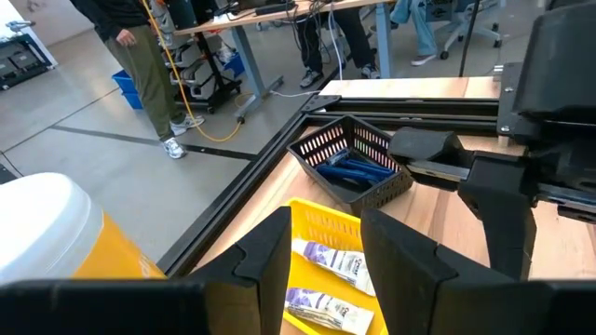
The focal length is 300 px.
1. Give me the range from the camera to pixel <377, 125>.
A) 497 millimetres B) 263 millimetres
A
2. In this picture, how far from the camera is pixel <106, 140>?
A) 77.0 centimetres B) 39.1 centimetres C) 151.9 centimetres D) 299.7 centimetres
D
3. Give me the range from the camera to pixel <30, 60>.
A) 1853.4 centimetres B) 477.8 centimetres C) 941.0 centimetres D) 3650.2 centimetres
B
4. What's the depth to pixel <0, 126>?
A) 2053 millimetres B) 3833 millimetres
B
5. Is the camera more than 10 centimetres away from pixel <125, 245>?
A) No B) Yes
B
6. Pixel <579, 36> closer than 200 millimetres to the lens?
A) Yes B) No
A
